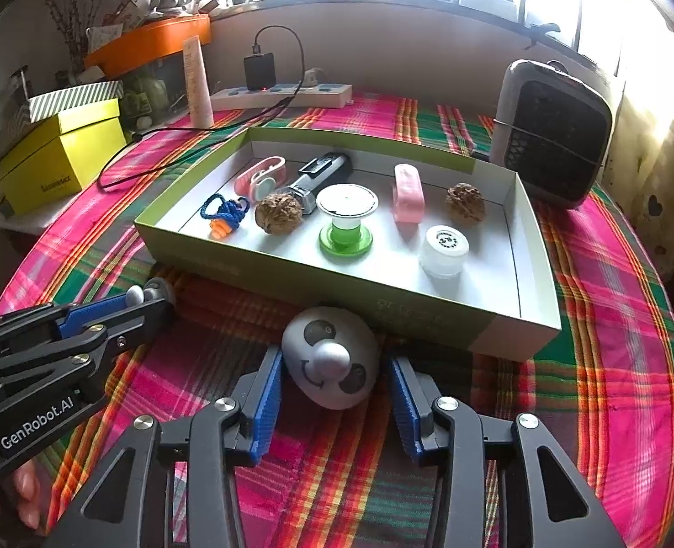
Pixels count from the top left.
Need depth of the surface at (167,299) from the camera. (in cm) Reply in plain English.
The z-distance from the camera to the surface at (167,299) is 12.5 centimetres.
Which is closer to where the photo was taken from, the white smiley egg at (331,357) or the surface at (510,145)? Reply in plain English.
Between the surface at (510,145) and the white smiley egg at (331,357), the nearer to the camera turns out to be the white smiley egg at (331,357).
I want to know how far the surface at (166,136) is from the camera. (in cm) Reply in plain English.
The photo places the surface at (166,136) at a depth of 33.7 centimetres.
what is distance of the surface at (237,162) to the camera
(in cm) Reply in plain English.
Along the camera's viewing axis, the surface at (237,162) is 22.9 centimetres out.
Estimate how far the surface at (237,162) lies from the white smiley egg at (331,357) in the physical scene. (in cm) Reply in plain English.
The Euclidean distance from the white smiley egg at (331,357) to the surface at (237,162) measures 20.3 centimetres.
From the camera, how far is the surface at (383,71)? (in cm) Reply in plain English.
The depth of the surface at (383,71) is 44.1 centimetres.
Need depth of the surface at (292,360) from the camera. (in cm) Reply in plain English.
From the lens, the surface at (292,360) is about 10.8 centimetres away.
